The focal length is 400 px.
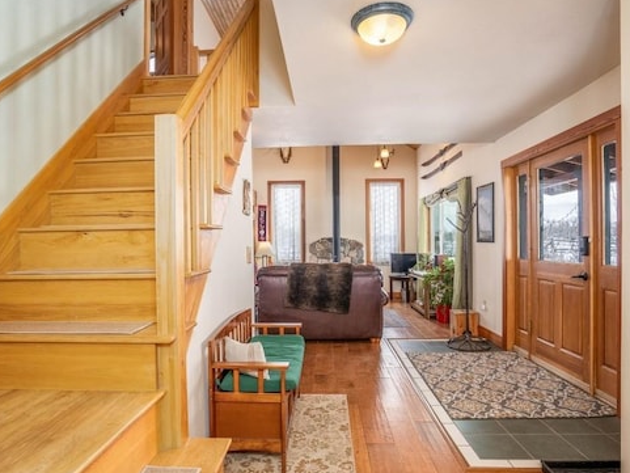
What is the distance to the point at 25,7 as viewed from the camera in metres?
2.10

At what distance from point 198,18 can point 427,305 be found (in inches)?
209

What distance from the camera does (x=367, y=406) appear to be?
297 centimetres

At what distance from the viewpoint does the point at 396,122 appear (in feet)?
13.3

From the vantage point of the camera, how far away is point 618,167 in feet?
8.76

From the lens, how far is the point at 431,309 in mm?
6456

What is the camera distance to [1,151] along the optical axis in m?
1.91

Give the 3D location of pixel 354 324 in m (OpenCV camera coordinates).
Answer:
(0.48, 1.07, 4.85)

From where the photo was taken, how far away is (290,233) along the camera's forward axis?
9.29 meters

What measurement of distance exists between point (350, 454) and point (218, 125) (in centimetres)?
200

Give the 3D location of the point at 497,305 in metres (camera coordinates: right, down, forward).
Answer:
(2.12, 0.81, 4.69)

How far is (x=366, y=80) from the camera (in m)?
2.97

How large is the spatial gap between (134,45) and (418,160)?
6950 mm

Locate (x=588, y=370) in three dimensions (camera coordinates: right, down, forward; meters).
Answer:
(2.18, 1.06, 3.21)

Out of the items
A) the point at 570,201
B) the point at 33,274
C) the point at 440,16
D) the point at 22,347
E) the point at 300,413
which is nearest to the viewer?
the point at 22,347

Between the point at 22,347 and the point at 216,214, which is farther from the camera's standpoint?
the point at 216,214

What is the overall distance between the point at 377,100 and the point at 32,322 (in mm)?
2871

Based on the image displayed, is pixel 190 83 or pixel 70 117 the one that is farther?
pixel 190 83

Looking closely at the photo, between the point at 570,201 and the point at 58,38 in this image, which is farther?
the point at 570,201

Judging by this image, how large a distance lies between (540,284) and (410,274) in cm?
388

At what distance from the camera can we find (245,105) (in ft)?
9.78

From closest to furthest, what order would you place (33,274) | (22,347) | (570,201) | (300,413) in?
(22,347), (33,274), (300,413), (570,201)

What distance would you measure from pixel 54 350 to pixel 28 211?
0.97 meters
